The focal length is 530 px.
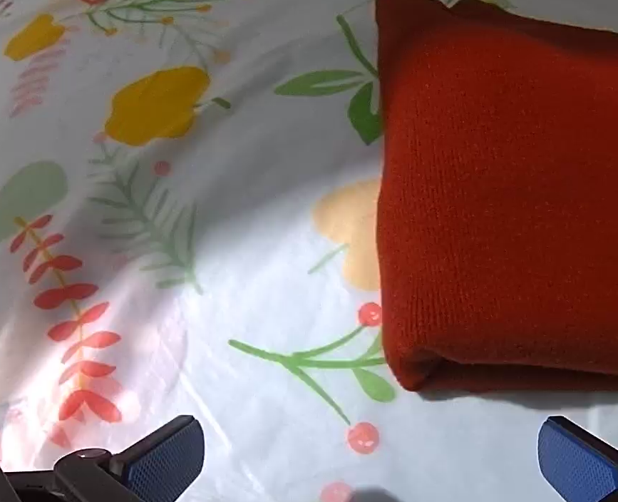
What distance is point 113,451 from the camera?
7.83 inches

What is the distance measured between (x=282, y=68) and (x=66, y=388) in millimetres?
226

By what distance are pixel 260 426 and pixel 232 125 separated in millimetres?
172

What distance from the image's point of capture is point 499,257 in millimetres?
182

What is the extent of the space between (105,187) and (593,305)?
243mm

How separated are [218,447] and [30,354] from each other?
105mm

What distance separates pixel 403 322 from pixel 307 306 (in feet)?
0.197

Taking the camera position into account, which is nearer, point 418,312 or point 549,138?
point 418,312

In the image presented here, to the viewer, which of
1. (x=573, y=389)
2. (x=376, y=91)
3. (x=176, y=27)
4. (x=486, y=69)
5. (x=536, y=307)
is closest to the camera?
(x=536, y=307)

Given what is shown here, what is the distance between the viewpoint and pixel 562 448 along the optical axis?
0.115 metres

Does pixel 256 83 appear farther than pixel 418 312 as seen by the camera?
Yes

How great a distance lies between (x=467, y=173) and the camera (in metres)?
0.199

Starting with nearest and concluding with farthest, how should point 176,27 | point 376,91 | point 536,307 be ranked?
point 536,307, point 376,91, point 176,27

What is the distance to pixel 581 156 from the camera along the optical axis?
0.667 ft

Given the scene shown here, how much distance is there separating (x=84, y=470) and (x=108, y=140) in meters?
0.253

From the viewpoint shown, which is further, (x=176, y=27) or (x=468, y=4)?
(x=176, y=27)

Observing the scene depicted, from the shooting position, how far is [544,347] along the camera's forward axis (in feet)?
0.558

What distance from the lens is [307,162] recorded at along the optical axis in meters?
0.278

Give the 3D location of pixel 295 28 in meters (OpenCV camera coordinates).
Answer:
(-0.012, -0.156, 0.350)

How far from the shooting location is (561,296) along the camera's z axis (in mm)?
173

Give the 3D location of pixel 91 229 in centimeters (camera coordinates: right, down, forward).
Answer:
(-11.4, -1.3, 26.2)

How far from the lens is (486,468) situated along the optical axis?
18.3 cm

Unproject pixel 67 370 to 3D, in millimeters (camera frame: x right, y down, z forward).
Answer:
(-111, 51, 220)
